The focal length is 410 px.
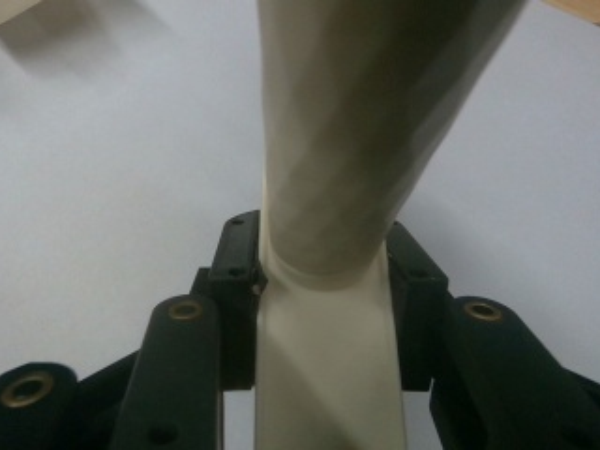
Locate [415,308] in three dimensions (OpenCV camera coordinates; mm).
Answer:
(22, 16, 80)

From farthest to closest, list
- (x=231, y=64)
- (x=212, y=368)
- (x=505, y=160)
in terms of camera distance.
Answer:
(x=231, y=64), (x=505, y=160), (x=212, y=368)

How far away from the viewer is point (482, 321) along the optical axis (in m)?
0.072

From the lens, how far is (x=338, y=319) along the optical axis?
0.258 ft

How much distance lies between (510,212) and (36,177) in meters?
0.273

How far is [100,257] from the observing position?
0.212 metres

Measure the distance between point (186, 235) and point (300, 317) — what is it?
0.153m

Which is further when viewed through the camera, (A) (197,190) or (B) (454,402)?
(A) (197,190)

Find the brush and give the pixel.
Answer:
[342,188]

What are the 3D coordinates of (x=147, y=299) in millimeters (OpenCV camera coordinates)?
(-79, 38, 204)

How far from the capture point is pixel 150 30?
28.8cm

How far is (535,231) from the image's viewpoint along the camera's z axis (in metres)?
0.223

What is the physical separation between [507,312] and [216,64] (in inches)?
9.94

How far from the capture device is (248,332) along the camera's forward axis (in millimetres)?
81

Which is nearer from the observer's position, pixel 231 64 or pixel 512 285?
pixel 512 285

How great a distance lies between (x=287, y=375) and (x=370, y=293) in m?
0.023

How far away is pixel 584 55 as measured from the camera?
0.276m

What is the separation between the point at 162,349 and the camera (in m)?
0.062
